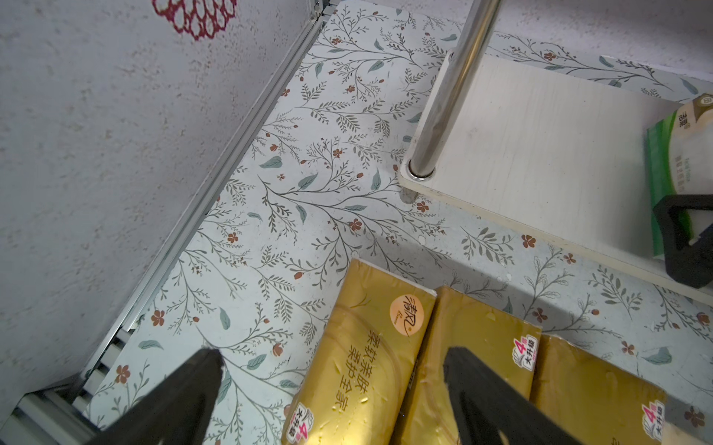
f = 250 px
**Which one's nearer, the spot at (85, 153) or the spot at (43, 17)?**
the spot at (43, 17)

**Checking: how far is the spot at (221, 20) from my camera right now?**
roughly 343 millimetres

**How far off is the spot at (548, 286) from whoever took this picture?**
roughly 281 millimetres

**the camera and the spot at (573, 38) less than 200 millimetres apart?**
no

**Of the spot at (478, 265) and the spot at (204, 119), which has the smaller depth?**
the spot at (478, 265)

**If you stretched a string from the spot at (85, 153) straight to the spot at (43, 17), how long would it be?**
roughly 105 millimetres

